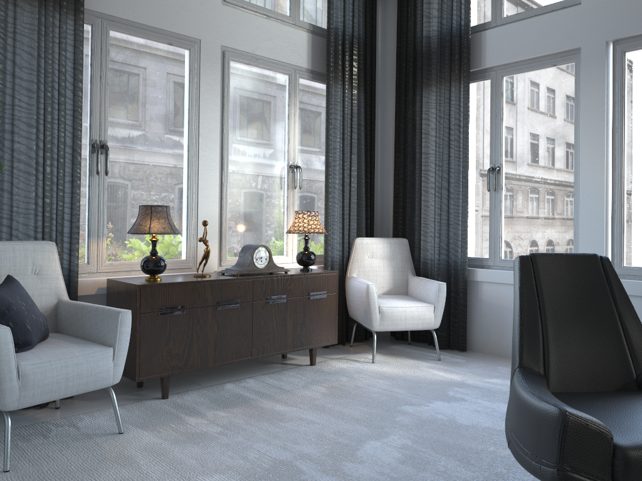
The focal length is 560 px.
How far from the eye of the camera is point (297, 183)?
4.09m

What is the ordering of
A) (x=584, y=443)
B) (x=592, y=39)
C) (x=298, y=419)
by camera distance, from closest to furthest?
(x=584, y=443), (x=298, y=419), (x=592, y=39)

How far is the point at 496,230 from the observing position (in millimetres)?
4014

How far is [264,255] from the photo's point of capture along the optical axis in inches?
133

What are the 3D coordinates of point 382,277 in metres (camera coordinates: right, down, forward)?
(0.46, 0.45, 4.22)

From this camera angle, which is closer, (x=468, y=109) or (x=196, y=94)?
(x=196, y=94)

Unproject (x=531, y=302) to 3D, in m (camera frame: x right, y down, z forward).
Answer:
(0.78, 0.31, 2.06)

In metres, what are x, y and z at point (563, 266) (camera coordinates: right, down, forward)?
(0.93, 0.19, 2.14)

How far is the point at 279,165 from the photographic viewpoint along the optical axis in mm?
4010

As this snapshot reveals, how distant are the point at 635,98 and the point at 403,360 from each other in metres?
2.20

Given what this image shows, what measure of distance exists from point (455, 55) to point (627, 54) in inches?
45.6

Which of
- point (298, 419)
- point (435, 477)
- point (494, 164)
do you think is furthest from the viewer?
point (494, 164)

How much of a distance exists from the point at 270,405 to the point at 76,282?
3.89ft

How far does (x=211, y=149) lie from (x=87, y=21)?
3.34 ft

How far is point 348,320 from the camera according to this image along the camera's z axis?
4306 mm

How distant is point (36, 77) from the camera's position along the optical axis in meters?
2.72

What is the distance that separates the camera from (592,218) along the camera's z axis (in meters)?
3.50

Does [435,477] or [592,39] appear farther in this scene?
[592,39]

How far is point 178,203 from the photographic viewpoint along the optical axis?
3455 mm

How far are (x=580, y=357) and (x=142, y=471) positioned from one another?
1.65 meters

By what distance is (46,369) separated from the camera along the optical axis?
7.02ft

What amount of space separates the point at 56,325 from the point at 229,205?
1369 mm

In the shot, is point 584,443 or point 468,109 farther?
point 468,109
